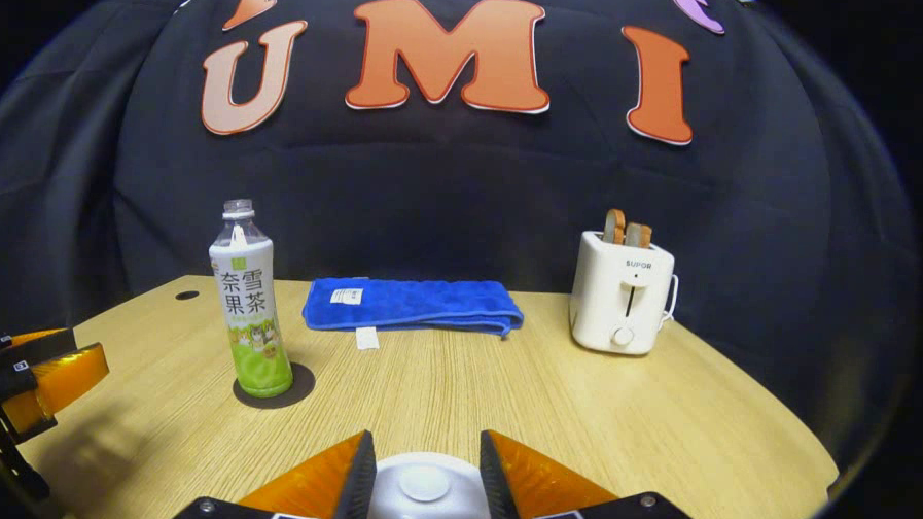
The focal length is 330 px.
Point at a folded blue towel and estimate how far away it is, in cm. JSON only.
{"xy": [412, 305], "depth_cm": 55.5}
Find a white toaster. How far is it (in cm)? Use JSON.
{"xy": [622, 291], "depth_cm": 40.7}
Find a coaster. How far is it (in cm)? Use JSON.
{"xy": [300, 388], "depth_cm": 34.2}
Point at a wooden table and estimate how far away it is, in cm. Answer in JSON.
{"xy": [605, 417], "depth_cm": 29.7}
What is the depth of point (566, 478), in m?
0.09
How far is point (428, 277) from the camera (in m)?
0.69
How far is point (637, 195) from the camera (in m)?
0.57
